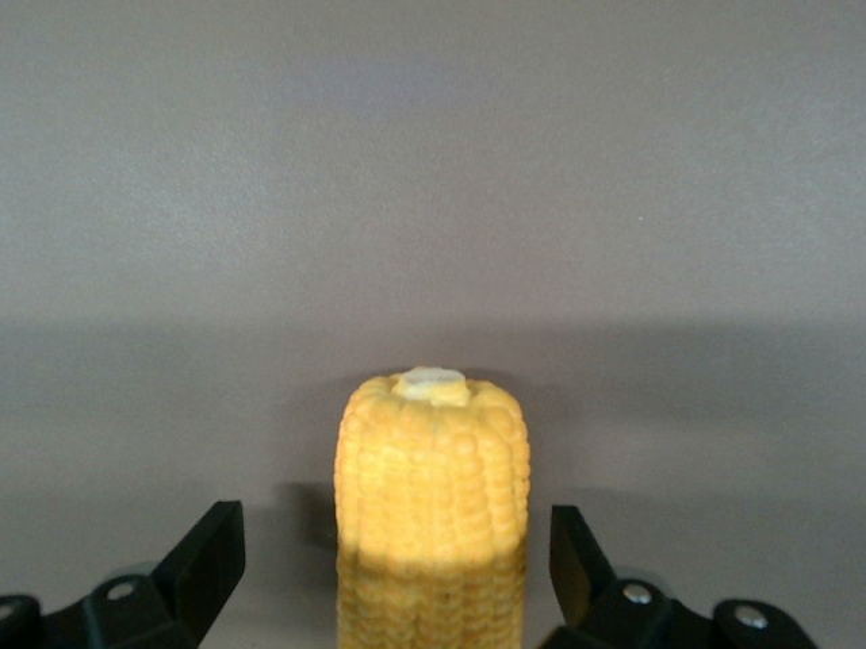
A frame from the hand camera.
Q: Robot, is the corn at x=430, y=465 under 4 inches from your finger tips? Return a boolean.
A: true
